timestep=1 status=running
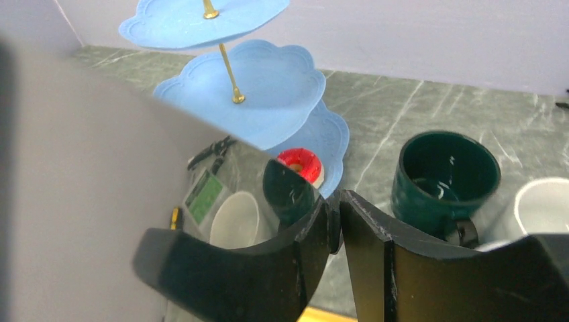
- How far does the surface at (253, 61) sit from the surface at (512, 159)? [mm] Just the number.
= 358
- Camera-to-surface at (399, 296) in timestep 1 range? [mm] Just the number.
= 70
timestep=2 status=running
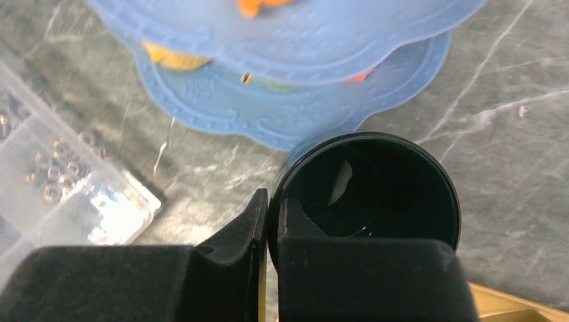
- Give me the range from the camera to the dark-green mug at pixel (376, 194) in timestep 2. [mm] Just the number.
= 208
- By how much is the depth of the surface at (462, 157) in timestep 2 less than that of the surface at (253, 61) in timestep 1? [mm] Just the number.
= 146
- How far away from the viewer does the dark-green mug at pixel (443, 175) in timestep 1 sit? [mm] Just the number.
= 325
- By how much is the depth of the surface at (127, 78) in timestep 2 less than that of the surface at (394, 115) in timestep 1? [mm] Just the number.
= 220
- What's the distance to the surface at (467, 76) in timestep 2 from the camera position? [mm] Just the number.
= 232
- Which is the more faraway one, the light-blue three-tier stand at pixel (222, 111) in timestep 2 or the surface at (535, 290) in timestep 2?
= surface at (535, 290) in timestep 2
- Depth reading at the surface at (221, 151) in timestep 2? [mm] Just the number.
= 230
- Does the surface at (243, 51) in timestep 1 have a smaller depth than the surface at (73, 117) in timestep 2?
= no
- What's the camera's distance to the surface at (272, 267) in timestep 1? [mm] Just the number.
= 68
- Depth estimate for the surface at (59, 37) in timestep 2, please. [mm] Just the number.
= 218
